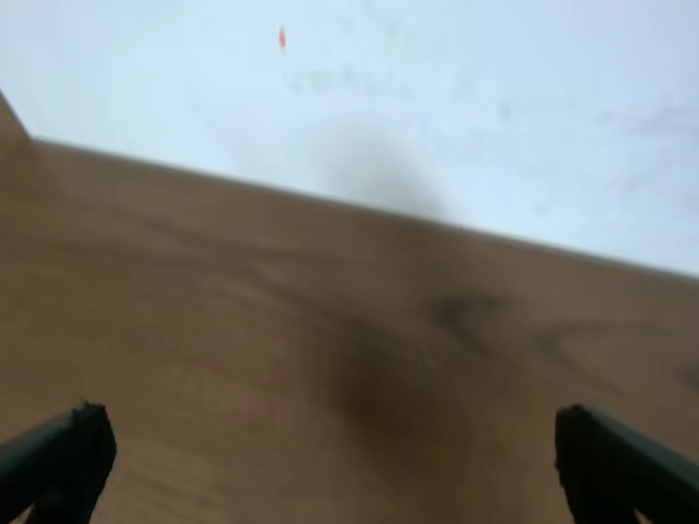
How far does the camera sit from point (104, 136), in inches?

20.4 inches.

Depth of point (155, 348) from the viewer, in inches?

15.5 inches.

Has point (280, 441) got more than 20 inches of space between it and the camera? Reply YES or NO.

NO.

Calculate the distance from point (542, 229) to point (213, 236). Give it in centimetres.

31.4 centimetres.

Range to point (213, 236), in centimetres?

47.1 centimetres.

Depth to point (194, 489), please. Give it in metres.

0.325 metres.

